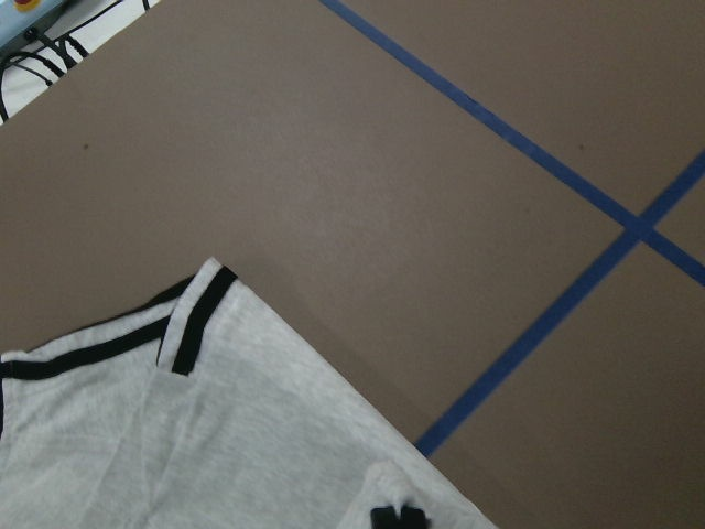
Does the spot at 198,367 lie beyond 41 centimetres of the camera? no
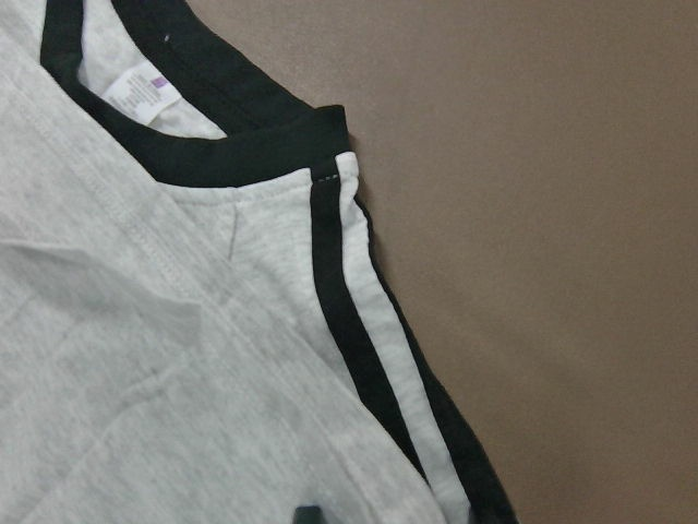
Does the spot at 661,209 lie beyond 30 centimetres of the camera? no
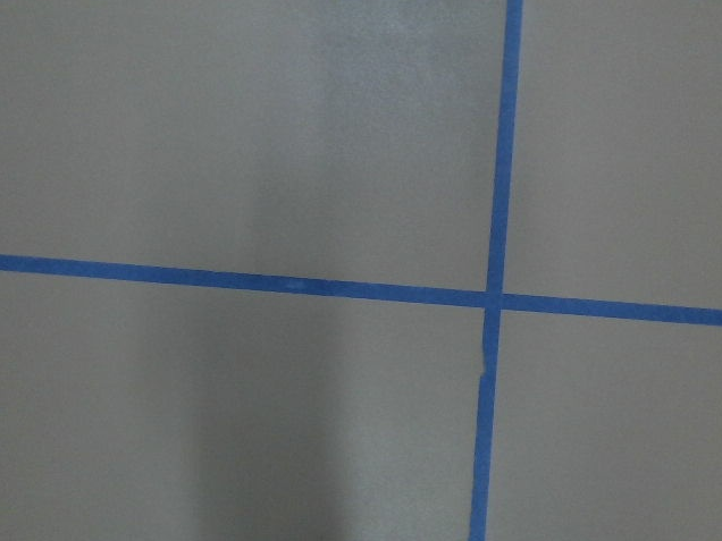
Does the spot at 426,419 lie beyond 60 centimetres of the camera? no
